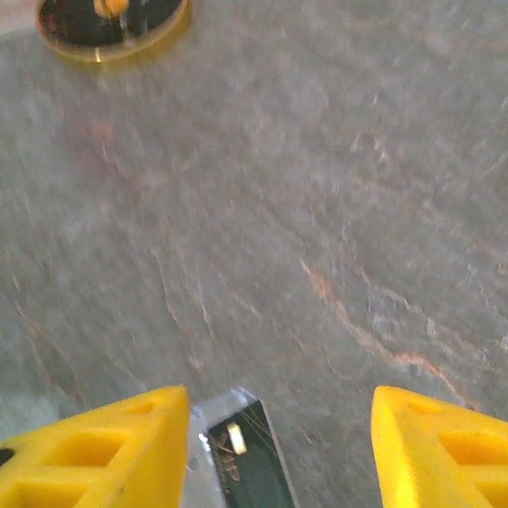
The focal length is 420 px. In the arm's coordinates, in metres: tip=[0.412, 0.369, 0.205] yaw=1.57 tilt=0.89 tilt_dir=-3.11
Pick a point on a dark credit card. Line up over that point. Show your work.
Dark credit card: pixel (249, 468)
Going straight down, the gripper lands at: (294, 430)
Gap right in the image ~ -0.018 m
Gap up in the image ~ -0.017 m
Image right, in the arm's axes = (cos(yaw), sin(yaw)) = (cos(1.57), sin(1.57)) = (0.001, 1.000)
Image up, in the arm's axes = (-sin(yaw), cos(yaw)) = (-1.000, 0.001)
Move = gap right * image right + gap up * image up = -0.018 * (0.001, 1.000) + (-0.017) * (-1.000, 0.001) = (0.017, -0.018) m
Target = tip + move = (0.412, 0.369) + (0.017, -0.018) = (0.429, 0.351) m
Length of the move = sqrt(0.017**2 + (-0.018)**2) = 0.025 m
Already lined up (within 0.02 m)? 0.025 >= 0.02, so no
